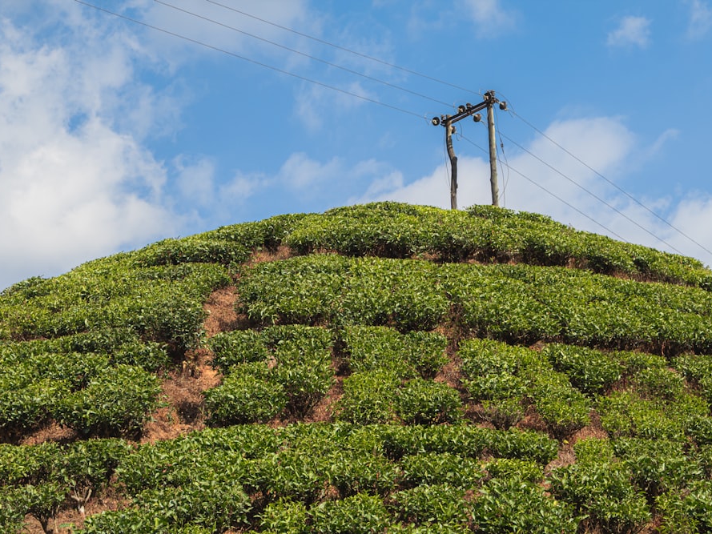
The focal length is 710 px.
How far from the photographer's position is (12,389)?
44.5 ft

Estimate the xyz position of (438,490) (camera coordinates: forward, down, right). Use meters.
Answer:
(10.43, 3.28, 1.21)

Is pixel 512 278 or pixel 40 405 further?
pixel 512 278

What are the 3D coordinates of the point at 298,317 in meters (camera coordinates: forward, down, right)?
(16.48, 1.17, -1.34)

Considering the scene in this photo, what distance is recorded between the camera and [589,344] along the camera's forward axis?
1648cm

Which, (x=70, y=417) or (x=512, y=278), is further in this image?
(x=512, y=278)

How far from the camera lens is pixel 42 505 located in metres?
10.4

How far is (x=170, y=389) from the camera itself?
579 inches

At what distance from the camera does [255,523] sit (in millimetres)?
10519

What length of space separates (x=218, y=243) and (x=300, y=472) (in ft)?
36.5

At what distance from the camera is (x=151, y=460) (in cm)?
1113

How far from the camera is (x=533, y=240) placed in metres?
20.9

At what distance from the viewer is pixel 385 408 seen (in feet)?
42.5

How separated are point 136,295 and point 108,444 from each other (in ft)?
20.1

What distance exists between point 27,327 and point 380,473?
10129 millimetres

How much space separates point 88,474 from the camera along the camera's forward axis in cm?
1128

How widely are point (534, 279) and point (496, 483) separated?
9.27 meters

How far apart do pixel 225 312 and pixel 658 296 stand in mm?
11371

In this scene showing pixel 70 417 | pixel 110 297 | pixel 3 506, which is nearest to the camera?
pixel 3 506

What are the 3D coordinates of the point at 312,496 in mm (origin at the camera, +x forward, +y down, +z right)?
(10584, 3422, -644)

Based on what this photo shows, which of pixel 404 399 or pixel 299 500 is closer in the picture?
pixel 299 500

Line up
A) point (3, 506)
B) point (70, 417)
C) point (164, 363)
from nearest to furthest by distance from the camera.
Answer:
point (3, 506) → point (70, 417) → point (164, 363)

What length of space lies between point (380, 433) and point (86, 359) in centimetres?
649
